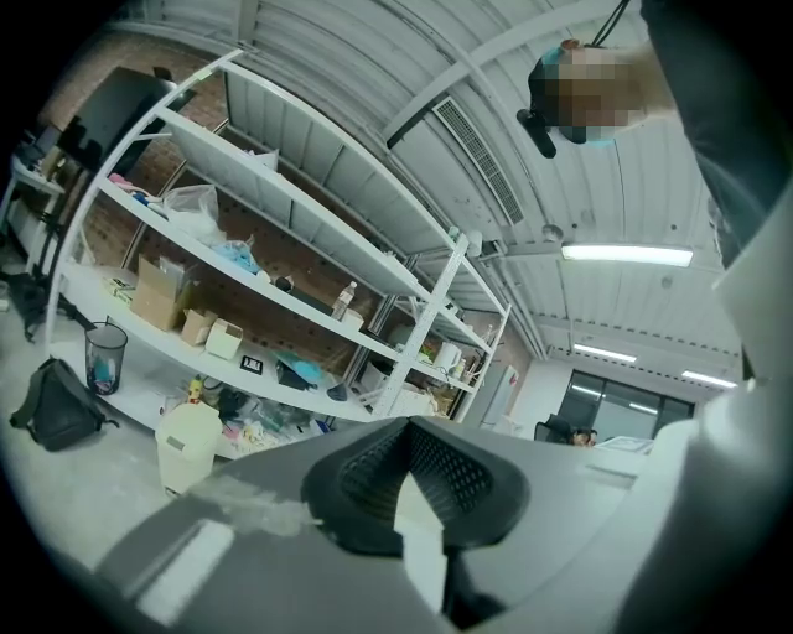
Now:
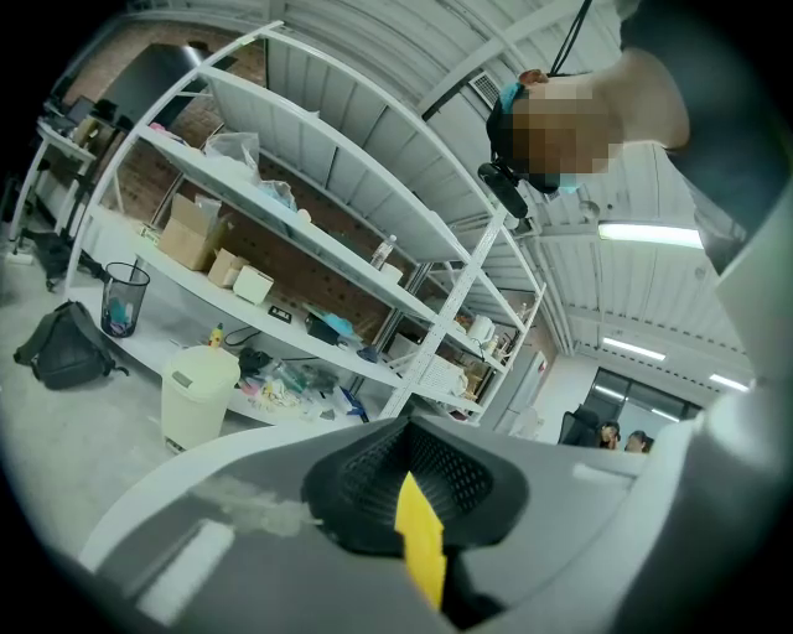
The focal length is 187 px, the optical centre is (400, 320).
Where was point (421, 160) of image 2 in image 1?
[382, 197]
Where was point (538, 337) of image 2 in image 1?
[510, 348]
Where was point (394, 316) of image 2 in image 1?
[362, 351]
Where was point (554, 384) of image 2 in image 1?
[529, 390]
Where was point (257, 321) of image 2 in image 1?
[231, 377]
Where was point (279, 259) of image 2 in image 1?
[247, 299]
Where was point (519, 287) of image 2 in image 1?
[485, 309]
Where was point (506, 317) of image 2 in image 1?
[472, 341]
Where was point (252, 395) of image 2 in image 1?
[234, 439]
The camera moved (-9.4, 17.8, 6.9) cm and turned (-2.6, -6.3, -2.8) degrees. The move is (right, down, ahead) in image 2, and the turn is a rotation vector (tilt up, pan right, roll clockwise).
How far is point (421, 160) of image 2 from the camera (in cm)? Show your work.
Same point in image 1: (382, 197)
Lens distortion: too large to triangulate
Depth by eye ≈ 96.6 cm
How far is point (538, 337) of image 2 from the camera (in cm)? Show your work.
Same point in image 1: (510, 348)
Lens distortion: too large to triangulate
Depth by eye ≈ 305.3 cm
